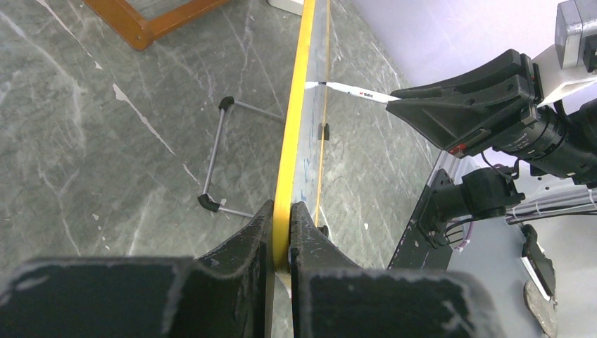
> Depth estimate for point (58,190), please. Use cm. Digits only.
27.0
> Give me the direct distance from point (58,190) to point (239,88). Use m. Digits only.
0.248
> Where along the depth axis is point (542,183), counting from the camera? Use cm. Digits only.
49.0
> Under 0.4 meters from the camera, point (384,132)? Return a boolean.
false
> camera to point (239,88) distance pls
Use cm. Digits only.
43.0
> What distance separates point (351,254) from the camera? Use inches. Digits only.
17.9
